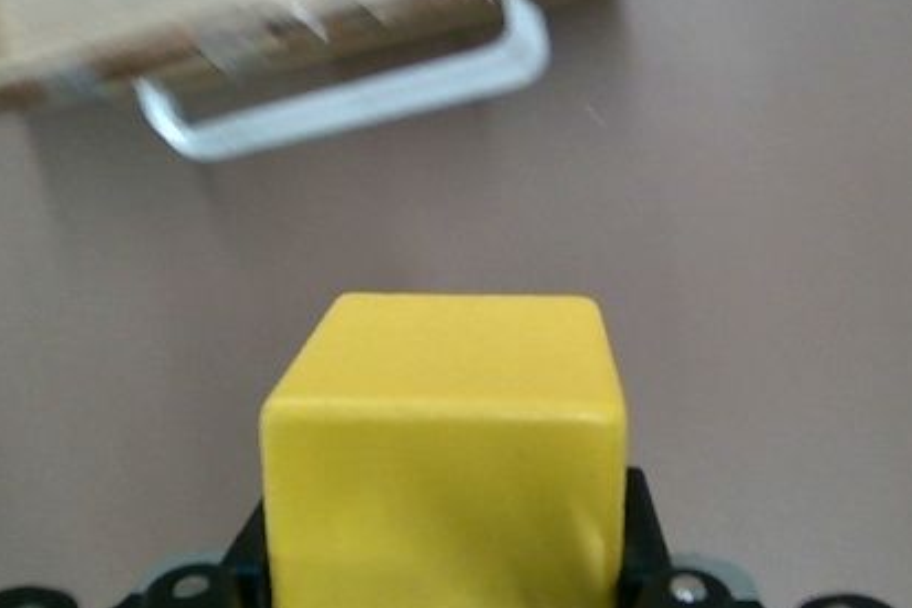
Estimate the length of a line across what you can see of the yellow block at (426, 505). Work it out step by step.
Physical size ≈ 4.9 cm
Edge pixels: (265, 504), (620, 507)
Size in the image = √((620 − 265)² + (507 − 504)²) = 355 px
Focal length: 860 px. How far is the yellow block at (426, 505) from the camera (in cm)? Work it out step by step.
Depth = focal length × physical size ÷ size in the image = 860 × 4.9 ÷ 355 = 11.9 cm
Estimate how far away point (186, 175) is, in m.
0.516
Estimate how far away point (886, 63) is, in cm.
51.3
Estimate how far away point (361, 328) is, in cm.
14.5
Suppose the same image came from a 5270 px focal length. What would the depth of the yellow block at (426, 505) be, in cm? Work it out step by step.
Depth = focal length × physical size ÷ size in the image = 5270 × 4.9 ÷ 355 = 72.7 cm
